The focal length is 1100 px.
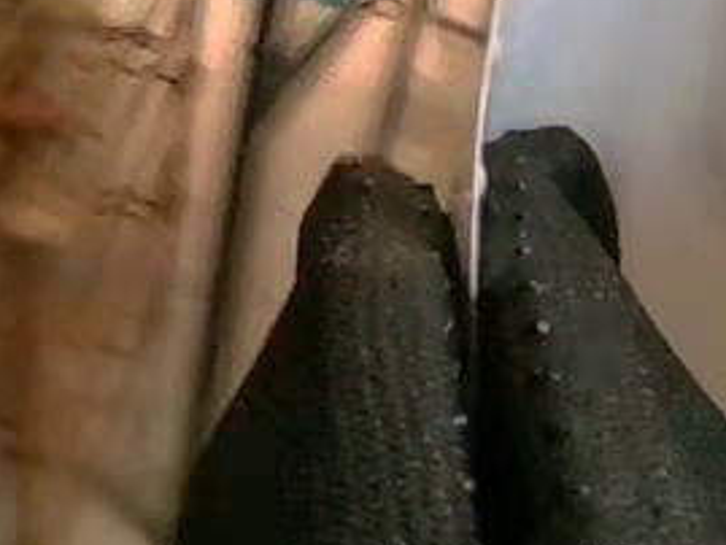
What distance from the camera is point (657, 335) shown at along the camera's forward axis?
0.239 ft

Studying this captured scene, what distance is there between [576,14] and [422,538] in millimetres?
61

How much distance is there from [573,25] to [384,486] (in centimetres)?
5.8

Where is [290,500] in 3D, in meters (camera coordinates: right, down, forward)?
(-0.004, 0.012, 0.061)

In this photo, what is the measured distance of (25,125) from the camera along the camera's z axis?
2.349ft

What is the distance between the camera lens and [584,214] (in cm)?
9.2

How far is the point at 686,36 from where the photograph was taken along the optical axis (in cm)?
10.6

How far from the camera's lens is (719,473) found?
2.52 inches

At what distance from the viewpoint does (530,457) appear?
0.065 m

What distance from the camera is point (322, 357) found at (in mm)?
66

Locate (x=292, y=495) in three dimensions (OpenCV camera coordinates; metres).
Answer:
(-0.004, 0.012, 0.061)

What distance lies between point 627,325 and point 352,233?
19 mm

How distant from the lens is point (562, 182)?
9.1 centimetres

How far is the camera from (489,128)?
10.2 centimetres

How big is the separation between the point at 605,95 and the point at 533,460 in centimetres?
5.1

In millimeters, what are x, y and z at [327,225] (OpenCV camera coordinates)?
(-3, -4, 79)
